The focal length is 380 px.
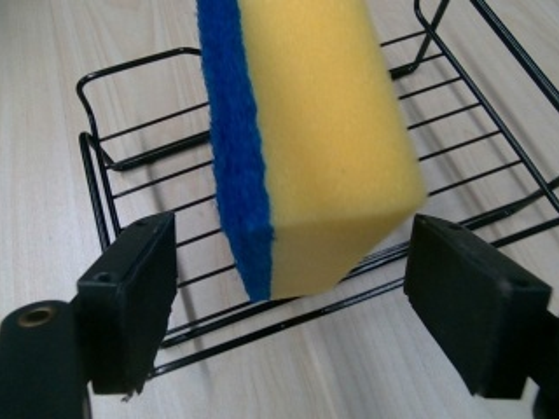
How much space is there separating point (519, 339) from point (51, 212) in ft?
0.760

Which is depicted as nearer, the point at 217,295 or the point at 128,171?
the point at 217,295

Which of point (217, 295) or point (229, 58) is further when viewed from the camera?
point (217, 295)

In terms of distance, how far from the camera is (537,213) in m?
0.214

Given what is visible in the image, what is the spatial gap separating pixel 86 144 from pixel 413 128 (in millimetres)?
184

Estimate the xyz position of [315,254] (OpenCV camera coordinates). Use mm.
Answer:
(8, 10, 87)

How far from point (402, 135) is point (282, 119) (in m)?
0.022

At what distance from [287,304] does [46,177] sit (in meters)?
0.166

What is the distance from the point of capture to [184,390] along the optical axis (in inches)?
7.13

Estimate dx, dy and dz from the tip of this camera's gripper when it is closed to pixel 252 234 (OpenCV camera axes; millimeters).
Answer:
(-6, -2, -47)

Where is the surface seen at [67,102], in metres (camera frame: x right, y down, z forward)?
(-0.143, -0.073, 0.246)

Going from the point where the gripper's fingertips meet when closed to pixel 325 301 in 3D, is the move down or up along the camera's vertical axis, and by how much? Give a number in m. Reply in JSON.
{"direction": "down", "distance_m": 0.041}

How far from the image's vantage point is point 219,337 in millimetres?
190

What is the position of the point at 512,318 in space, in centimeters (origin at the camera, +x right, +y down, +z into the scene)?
(4.1, 1.9, 7.0)

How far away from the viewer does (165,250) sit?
0.089 metres

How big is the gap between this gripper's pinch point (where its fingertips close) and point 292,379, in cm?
10.3

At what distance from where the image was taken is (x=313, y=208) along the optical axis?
6.4 cm

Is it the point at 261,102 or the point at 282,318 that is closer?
the point at 261,102

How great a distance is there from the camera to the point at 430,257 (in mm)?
94

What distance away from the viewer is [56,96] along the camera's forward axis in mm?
248

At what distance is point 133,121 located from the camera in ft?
0.784

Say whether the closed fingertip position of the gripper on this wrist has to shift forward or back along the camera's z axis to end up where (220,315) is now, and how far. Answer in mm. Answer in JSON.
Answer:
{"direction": "forward", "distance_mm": 81}

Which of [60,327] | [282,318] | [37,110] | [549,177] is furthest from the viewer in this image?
[37,110]

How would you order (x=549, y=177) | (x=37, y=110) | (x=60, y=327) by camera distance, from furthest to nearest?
(x=37, y=110) > (x=549, y=177) > (x=60, y=327)

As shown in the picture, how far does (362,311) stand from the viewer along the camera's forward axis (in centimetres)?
19.4

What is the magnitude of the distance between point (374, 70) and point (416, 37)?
218 millimetres

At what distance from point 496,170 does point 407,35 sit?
0.325 ft
